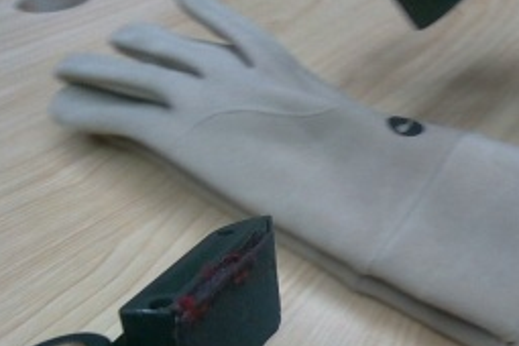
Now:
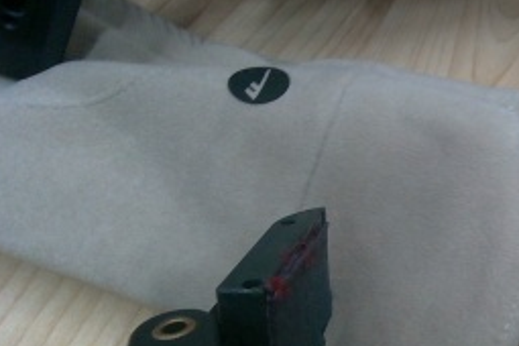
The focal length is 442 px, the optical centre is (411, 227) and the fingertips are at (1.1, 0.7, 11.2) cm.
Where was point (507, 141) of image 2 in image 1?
out of view
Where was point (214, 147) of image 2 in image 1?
[372, 157]
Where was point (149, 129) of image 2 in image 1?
[332, 140]
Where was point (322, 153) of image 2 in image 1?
[439, 170]
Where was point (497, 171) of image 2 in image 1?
out of view
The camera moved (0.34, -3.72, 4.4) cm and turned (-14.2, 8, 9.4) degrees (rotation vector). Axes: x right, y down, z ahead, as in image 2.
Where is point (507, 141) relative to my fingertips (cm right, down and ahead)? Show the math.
Match in image 1: out of view, so can't triangulate
Depth by eye ≈ 12.1 cm
Right of the camera = (x - centre x) · depth / focal length = (507 - 411) · 12.1 / 442 = 2.6 cm
Down from the camera = (y - centre y) · depth / focal length = (141 - 227) · 12.1 / 442 = -2.4 cm
Offset = (right, down, depth) - fingertips = (2.6, -2.4, 12.1) - (1.1, 0.7, 11.2) = (1.5, -3.1, 0.9) cm
Would the fingertips close on that exact spot? no
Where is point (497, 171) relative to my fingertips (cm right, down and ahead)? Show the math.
Match in image 1: out of view, so can't triangulate
Depth by eye ≈ 11.5 cm
Right of the camera = (x - centre x) · depth / focal length = (497 - 411) · 11.5 / 442 = 2.2 cm
Down from the camera = (y - centre y) · depth / focal length = (171 - 227) · 11.5 / 442 = -1.5 cm
Offset = (right, down, depth) - fingertips = (2.2, -1.5, 11.5) - (1.1, 0.7, 11.2) = (1.1, -2.2, 0.3) cm
Would the fingertips close on that exact spot? no
